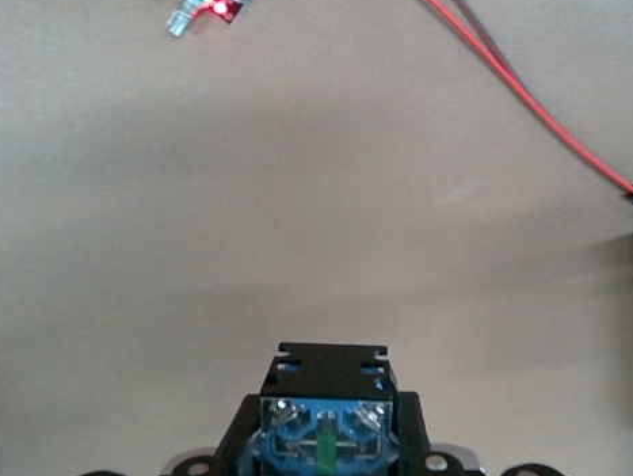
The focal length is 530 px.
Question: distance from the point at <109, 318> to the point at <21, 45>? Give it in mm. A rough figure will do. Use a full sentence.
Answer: The straight-line distance between the point at <109, 318> and the point at <21, 45> is 129 mm.

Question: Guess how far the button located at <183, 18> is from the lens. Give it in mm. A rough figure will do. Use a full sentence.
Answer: The distance between the camera and the button located at <183, 18> comes out to 209 mm.

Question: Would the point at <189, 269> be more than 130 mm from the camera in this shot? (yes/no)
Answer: Yes.

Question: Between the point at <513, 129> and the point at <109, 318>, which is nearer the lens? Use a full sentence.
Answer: Looking at the point at <109, 318> and the point at <513, 129>, what sits nearer the lens is the point at <513, 129>.

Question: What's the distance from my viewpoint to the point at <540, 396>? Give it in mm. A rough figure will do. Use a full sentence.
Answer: The distance from the camera to the point at <540, 396> is 269 mm.

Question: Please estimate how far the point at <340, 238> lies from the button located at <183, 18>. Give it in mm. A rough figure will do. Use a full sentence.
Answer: The distance separating the point at <340, 238> and the button located at <183, 18> is roughly 114 mm.

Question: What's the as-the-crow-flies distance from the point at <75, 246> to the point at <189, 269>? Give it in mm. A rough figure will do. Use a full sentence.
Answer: The actual distance between the point at <75, 246> and the point at <189, 269> is close to 54 mm.

